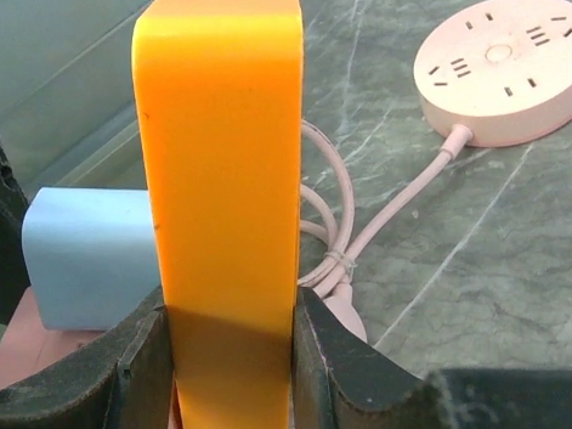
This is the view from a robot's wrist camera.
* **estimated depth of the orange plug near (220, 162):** 104 mm
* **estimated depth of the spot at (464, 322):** 272 mm
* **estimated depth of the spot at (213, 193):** 108 mm
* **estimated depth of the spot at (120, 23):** 276 mm
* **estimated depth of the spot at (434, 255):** 299 mm
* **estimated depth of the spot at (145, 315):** 122 mm
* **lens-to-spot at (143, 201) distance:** 148 mm
